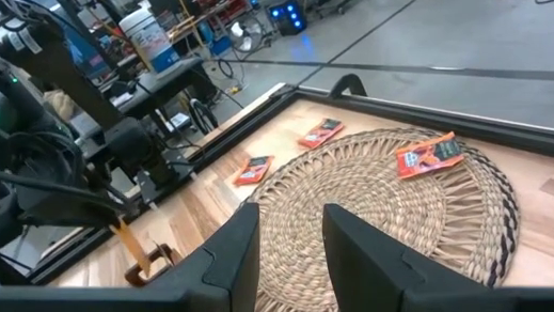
1. Which one is less deep in the scene, the spot at pixel x=321, y=130 or the spot at pixel x=512, y=88?
1. the spot at pixel x=321, y=130 2. the spot at pixel x=512, y=88
1
2. Kindly provide the distance between the spot at pixel x=48, y=130 and the spot at pixel x=226, y=270.
1. 13.1 in 2. 23.1 in 3. 4.2 in 4. 7.4 in
1
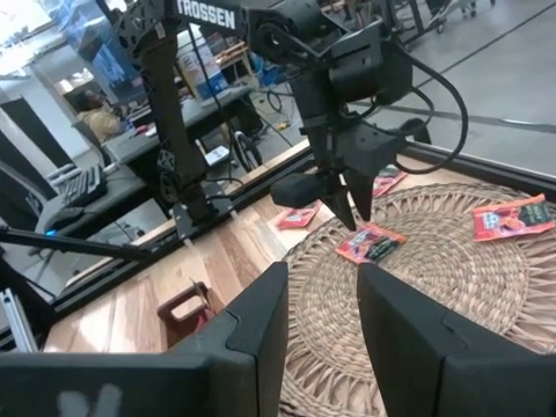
3. Which one is less deep in the scene, the spot at pixel x=100, y=299 or the spot at pixel x=534, y=104?
1. the spot at pixel x=100, y=299 2. the spot at pixel x=534, y=104
1
4. Kindly provide the distance between the spot at pixel x=266, y=189 and the spot at pixel x=100, y=299.
1. 29.2 in 2. 55.0 in 3. 103.9 in 4. 15.5 in
4
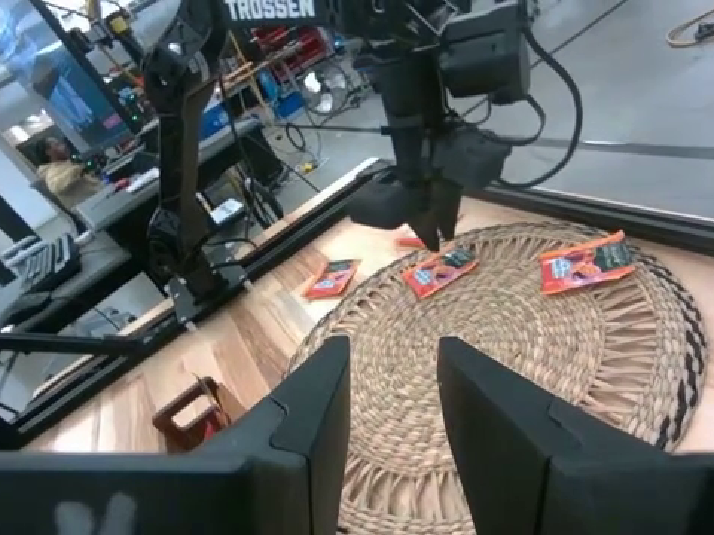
5. Which one is less deep in the scene, the spot at pixel x=665, y=167 or the spot at pixel x=9, y=95?
1. the spot at pixel x=9, y=95 2. the spot at pixel x=665, y=167
2
6. Kindly provide the distance between the spot at pixel x=702, y=367 and the spot at pixel x=622, y=125.
1. 75.4 in 2. 106.7 in 3. 37.6 in 4. 53.2 in
2
